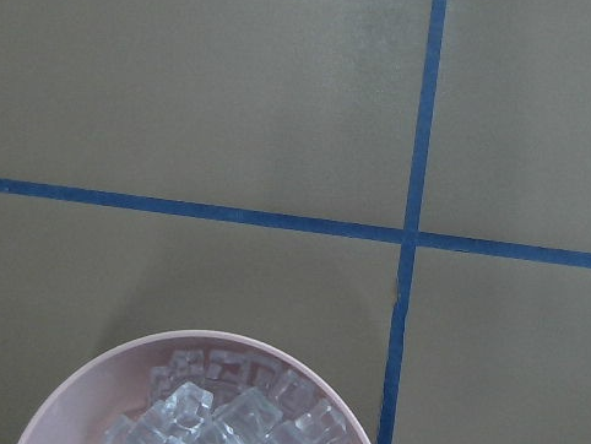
Camera distance of point [152, 209]?
a. 17.7 centimeters
b. 26.8 centimeters
c. 40.6 centimeters
d. 11.7 centimeters
c. 40.6 centimeters

Estimate how far from the lens point [153, 302] is.
a. 59.4 centimeters
b. 26.7 centimeters
c. 39.8 centimeters
c. 39.8 centimeters

Where along the depth axis is point [136, 321], counting from the camera?
a. 61.3 centimeters
b. 94.4 centimeters
c. 25.8 centimeters
d. 39.8 centimeters
d. 39.8 centimeters

